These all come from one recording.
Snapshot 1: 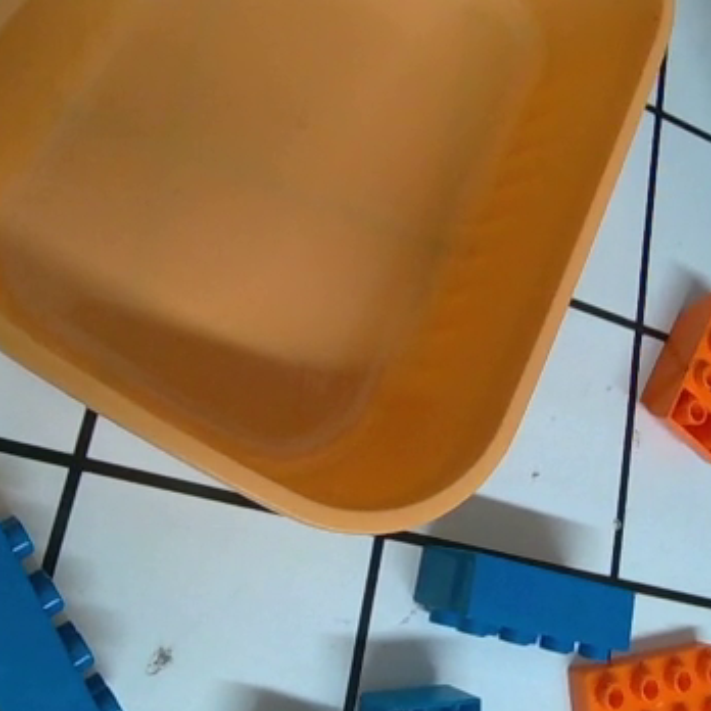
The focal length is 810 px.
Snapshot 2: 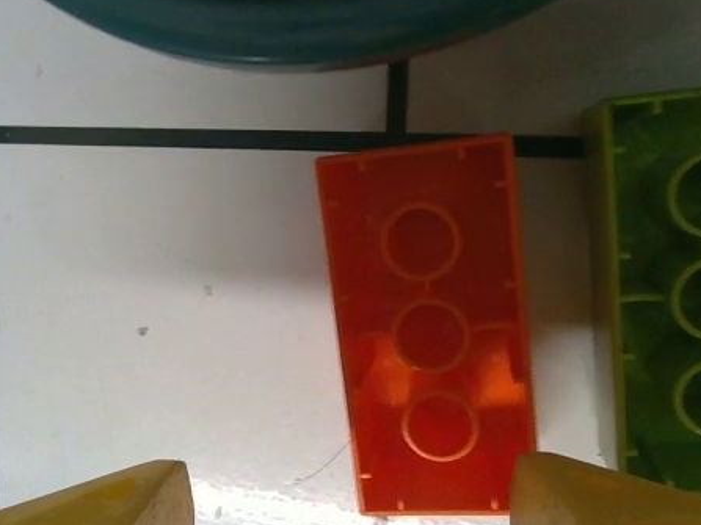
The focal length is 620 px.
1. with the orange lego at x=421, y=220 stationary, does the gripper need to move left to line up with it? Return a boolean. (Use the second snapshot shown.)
false
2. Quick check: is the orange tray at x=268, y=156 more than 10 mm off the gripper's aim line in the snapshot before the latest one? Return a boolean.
true
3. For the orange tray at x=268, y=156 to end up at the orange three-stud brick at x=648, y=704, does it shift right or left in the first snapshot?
right
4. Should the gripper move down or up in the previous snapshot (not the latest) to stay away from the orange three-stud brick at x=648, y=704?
up
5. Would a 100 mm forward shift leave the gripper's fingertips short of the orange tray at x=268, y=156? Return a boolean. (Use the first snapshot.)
true
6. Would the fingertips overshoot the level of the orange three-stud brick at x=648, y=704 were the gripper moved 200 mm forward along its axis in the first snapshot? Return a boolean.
true
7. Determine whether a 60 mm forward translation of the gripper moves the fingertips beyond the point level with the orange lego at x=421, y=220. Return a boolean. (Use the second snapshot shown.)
true
